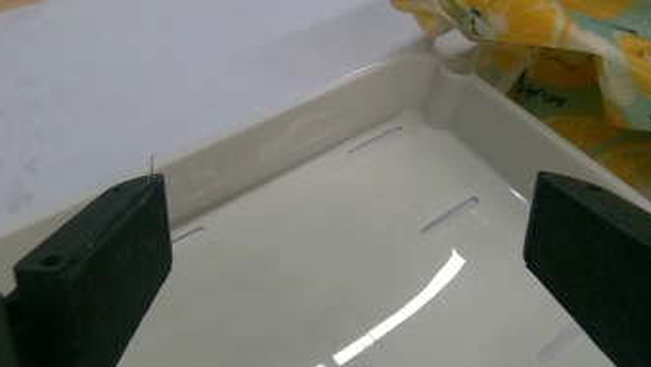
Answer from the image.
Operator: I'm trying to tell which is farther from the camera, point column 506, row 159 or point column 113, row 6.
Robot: point column 113, row 6
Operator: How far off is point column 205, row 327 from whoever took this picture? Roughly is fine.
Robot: about 6 in
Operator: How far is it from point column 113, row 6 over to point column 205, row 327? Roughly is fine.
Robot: about 10 in
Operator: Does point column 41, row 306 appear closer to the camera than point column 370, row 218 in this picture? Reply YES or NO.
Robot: YES
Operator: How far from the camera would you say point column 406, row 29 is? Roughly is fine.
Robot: about 11 in
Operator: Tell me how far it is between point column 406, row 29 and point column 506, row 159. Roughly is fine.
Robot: about 5 in
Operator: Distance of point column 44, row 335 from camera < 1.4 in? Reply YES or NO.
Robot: NO
